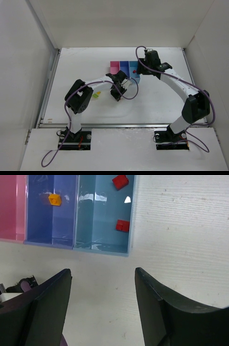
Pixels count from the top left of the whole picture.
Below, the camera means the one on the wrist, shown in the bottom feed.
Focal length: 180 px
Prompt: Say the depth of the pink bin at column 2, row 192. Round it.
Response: 30 centimetres.

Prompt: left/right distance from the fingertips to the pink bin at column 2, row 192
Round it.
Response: Left 17 centimetres.

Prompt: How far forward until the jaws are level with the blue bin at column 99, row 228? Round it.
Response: 14 centimetres.

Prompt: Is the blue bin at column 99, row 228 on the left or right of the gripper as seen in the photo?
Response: Left.

